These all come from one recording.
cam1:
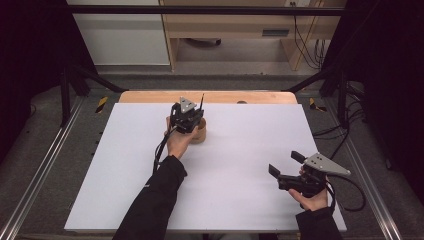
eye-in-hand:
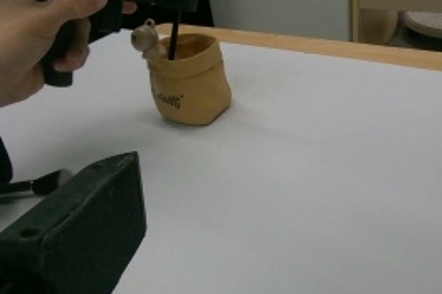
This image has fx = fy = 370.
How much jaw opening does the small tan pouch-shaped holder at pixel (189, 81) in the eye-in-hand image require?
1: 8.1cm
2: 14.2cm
1
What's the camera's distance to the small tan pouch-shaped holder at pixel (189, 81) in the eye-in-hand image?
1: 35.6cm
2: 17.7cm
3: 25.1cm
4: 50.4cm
1
